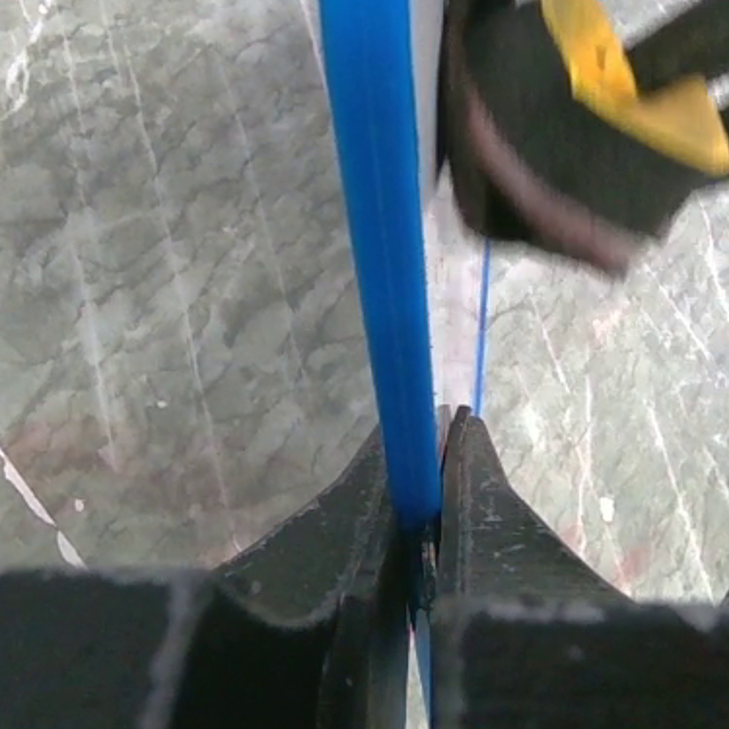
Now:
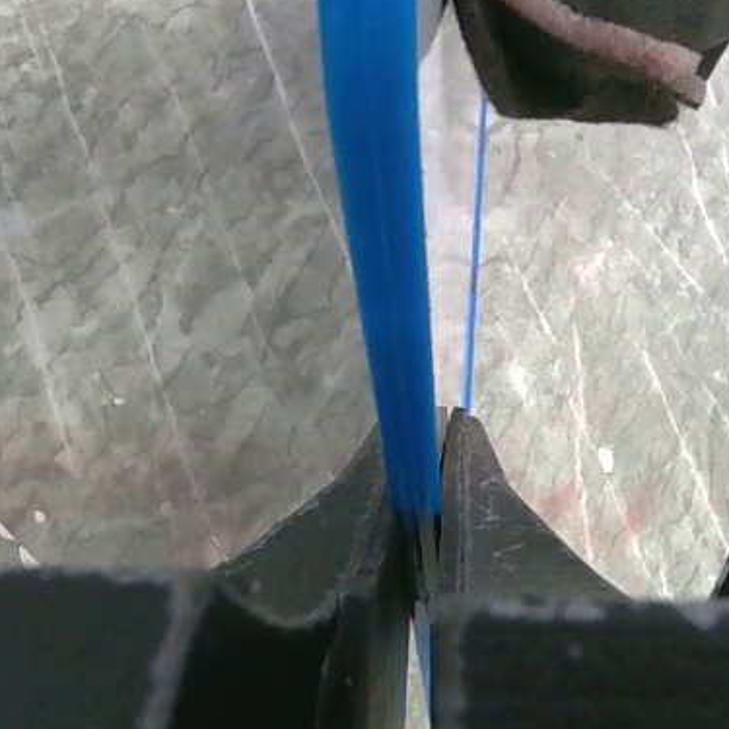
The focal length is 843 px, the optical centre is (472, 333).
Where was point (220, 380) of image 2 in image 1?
[256, 393]
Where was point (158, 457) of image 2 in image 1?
[192, 461]
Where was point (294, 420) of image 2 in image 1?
[320, 440]
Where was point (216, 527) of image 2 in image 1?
[239, 533]
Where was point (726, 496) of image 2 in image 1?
[716, 557]
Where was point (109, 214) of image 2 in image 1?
[170, 228]
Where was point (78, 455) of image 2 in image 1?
[120, 451]
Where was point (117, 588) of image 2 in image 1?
on the gripper
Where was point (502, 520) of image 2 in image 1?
on the gripper
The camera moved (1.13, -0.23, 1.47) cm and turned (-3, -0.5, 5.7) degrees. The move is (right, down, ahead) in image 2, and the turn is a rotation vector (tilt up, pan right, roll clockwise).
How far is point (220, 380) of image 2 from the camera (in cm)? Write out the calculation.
Match in image 1: (256, 393)
Lens distortion: small
Corrected for the turn = (256, 393) rotated by (3, 0.5, -5.7) degrees = (269, 369)
Parallax in x = 269 - 220 = 49 px
Pixels from centre = 269 - 472 = -203 px
Depth = (focal length * move right - pixels from centre * move ahead) / parallax = (843 * 1.13 - (-203) * 1.47) / 49 = (952.59 - (-298.41)) / 49 = 1251 / 49 = 25.5 cm
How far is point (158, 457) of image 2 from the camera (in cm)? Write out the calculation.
Match in image 1: (192, 461)
Lens distortion: small
Corrected for the turn = (192, 461) rotated by (3, 0.5, -5.7) degrees = (214, 442)
Parallax in x = 214 - 158 = 56 px
Pixels from centre = 214 - 472 = -258 px
Depth = (focal length * move right - pixels from centre * move ahead) / parallax = (843 * 1.13 - (-258) * 1.47) / 56 = (952.59 - (-379.26)) / 56 = 1331.85 / 56 = 23.8 cm
